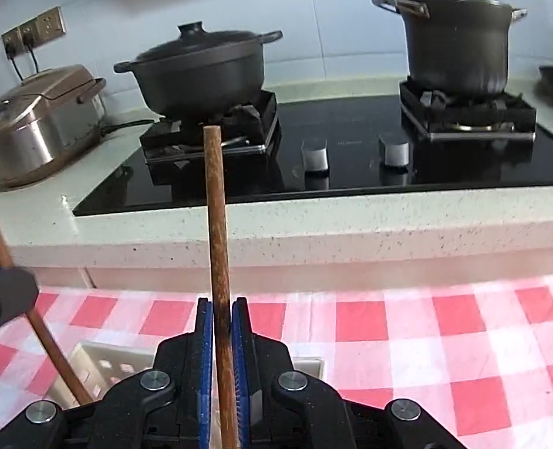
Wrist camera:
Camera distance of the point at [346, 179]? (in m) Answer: 0.434 metres.
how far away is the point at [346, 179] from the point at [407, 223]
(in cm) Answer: Close to 11.1 centimetres.
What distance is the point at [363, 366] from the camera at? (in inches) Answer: Its depth is about 12.6 inches.
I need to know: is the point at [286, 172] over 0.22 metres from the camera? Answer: yes
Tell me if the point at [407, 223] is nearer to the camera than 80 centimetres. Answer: yes
